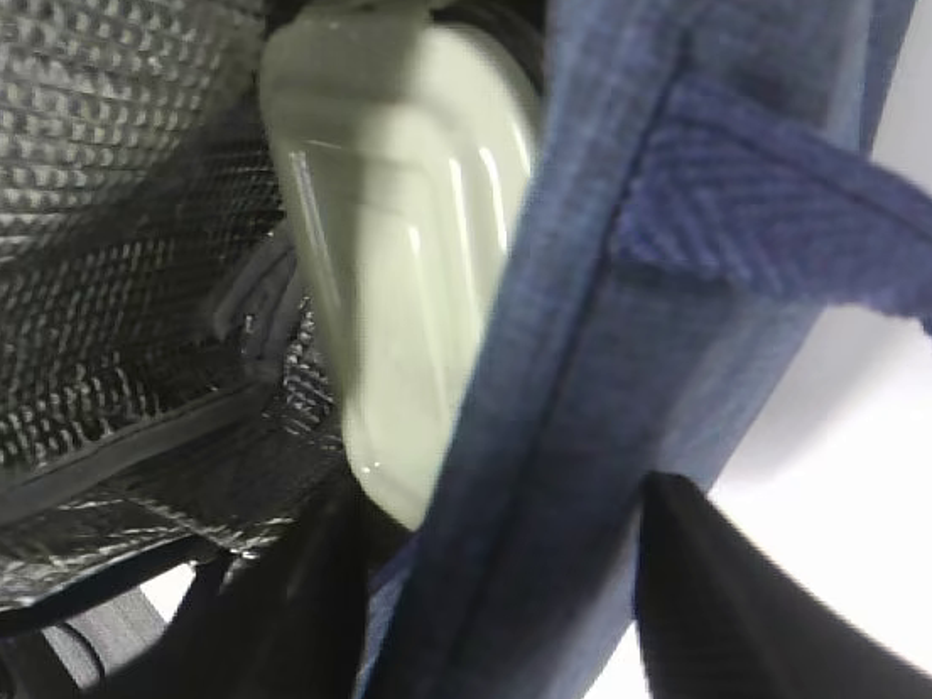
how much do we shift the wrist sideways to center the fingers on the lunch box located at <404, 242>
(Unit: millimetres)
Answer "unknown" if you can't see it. To line the gripper up with the lunch box located at <404, 242>, it needs to move 18 mm left.
